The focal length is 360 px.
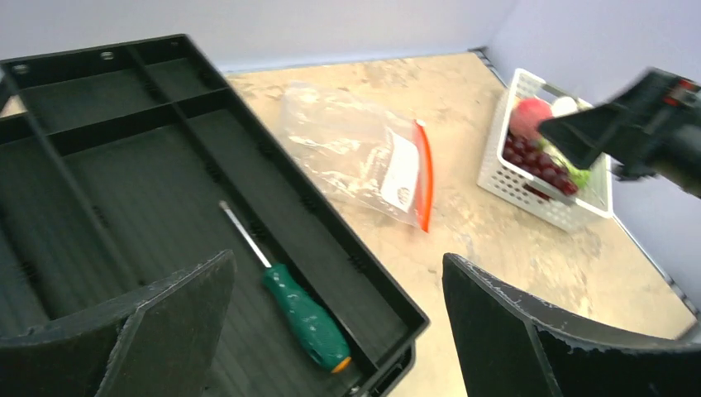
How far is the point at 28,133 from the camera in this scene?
317 millimetres

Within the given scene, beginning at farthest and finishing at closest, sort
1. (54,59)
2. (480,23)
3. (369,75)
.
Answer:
(480,23)
(369,75)
(54,59)

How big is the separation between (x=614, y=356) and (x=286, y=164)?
0.982ft

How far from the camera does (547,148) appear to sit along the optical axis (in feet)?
2.095

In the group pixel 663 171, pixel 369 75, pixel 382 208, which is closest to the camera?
pixel 663 171

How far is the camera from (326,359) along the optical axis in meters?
0.238

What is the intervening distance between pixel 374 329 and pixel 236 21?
1.740ft

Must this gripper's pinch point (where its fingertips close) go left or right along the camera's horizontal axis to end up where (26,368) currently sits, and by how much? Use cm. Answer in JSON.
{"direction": "left", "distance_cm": 4.5}

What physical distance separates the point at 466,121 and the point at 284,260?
57.2cm

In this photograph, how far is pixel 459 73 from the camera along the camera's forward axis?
0.815 meters

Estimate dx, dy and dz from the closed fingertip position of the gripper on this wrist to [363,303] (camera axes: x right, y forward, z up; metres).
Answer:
(0.014, 0.144, -0.060)

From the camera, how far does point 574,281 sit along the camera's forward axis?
0.583 m

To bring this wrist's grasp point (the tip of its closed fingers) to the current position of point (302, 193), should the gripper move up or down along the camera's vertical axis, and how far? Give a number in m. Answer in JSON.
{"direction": "up", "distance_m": 0.030}

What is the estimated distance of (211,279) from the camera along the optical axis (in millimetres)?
124

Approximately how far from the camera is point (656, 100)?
0.301 m

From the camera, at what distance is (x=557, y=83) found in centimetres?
79.8

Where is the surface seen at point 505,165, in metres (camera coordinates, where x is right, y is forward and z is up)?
(0.243, 0.575, 0.055)

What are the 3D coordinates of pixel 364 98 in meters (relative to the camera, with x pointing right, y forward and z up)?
(0.017, 0.681, 0.193)

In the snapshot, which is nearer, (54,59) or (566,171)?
(54,59)

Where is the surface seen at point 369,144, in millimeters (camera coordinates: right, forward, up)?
(20, 518, 81)

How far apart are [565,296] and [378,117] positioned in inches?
17.06

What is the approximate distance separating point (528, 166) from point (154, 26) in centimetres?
62.8

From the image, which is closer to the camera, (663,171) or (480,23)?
(663,171)

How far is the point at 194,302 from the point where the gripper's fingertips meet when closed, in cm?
5.7

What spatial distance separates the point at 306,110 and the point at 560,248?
19.76 inches

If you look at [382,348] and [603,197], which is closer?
[382,348]

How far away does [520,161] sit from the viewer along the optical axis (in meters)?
0.606
